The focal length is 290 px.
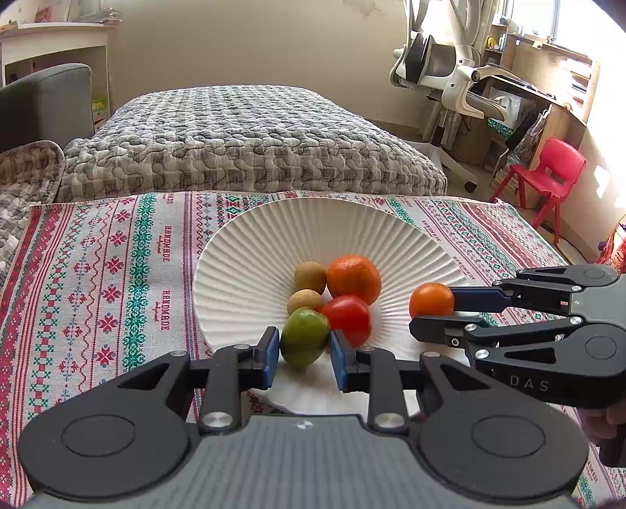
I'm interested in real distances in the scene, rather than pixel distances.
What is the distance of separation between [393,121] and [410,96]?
247mm

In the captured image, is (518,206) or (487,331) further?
(518,206)

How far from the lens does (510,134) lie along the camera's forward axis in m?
1.329

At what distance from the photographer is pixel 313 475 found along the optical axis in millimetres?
44

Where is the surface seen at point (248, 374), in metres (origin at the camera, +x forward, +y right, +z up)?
(0.101, -0.020, -0.039)

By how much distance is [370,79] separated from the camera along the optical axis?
164.4 centimetres

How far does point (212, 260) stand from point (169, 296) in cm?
5.1

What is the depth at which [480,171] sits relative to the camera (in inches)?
67.25

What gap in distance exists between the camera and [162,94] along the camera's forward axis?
54.0cm

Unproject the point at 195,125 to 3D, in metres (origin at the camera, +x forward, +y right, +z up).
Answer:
(0.344, -0.148, 0.193)

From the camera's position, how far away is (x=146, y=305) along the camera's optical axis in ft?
0.658

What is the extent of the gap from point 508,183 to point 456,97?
733mm

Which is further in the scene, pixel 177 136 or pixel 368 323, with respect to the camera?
pixel 177 136

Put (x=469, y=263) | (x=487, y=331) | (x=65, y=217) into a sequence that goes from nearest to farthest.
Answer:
(x=487, y=331) → (x=65, y=217) → (x=469, y=263)

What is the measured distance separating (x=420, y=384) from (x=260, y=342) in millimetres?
70

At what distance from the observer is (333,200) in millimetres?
281

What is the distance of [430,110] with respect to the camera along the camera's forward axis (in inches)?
71.40
